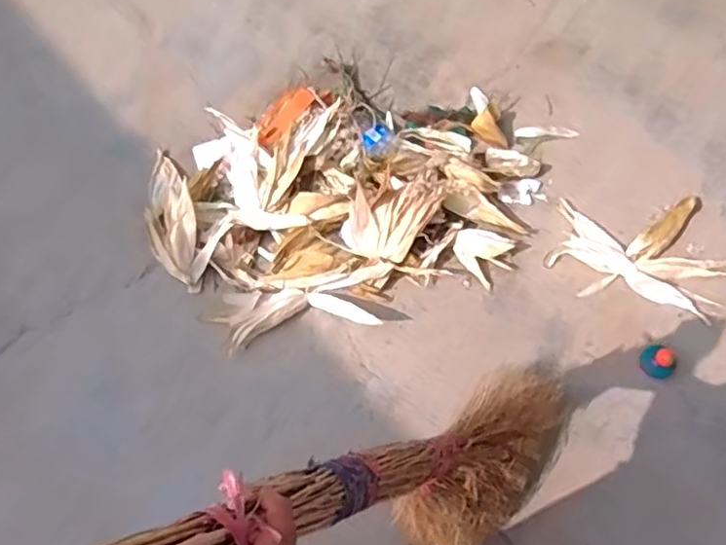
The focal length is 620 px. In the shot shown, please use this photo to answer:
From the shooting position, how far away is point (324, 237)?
1485 millimetres

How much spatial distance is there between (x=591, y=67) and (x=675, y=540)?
48.41 inches

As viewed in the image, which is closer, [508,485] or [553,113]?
[508,485]

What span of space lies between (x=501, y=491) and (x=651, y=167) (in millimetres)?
956

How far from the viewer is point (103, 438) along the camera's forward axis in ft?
4.46

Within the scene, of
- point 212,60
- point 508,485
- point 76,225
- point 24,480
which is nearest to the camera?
point 508,485

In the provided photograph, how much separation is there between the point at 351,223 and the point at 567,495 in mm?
738

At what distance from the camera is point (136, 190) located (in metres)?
1.61

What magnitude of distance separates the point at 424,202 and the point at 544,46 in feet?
2.43

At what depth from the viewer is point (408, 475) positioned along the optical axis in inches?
31.72

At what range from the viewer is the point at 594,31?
71.76 inches

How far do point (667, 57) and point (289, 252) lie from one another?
121.1 centimetres

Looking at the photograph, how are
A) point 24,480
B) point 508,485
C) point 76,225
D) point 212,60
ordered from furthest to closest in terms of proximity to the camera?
point 212,60, point 76,225, point 24,480, point 508,485

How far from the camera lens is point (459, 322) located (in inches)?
55.71

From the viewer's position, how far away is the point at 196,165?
5.289ft

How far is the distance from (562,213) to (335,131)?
1.948 feet

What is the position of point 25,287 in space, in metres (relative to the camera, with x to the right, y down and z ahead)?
(-0.820, 0.038, 1.517)

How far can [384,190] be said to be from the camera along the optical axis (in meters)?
1.39

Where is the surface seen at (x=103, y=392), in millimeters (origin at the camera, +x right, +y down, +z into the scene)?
(-586, 273, 1402)

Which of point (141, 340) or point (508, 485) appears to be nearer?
point (508, 485)

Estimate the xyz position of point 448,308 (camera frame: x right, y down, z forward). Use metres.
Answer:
(0.197, 0.082, 1.428)

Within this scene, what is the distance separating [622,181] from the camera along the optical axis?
1.59 meters

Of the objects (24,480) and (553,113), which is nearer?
(24,480)
